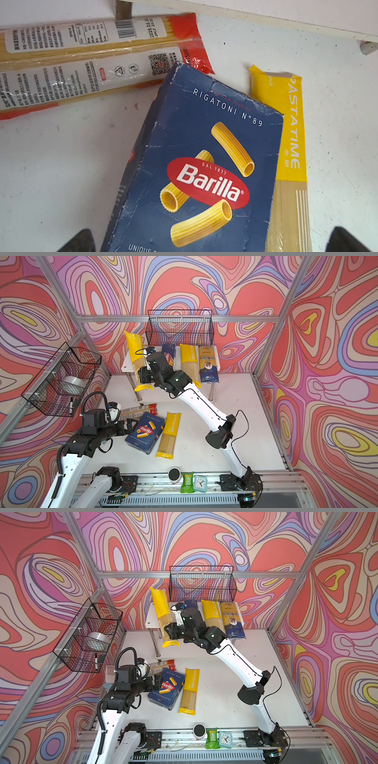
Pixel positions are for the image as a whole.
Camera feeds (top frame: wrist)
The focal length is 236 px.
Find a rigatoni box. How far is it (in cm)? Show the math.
Pixel: (198, 194)
Endpoints: (123, 176), (270, 208)
Apparent size = √((270 - 123)² + (208 - 176)²) = 150 px
Physical size ≈ 14.6 cm
Depth = focal length × physical size / apparent size = 236 × 14.6 / 150 = 23.0 cm
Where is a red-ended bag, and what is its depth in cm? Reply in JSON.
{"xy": [45, 67], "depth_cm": 23.6}
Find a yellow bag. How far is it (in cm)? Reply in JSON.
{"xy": [290, 176], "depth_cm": 30.8}
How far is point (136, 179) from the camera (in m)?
0.20
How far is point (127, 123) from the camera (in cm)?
28.0
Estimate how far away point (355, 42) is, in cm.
47.2
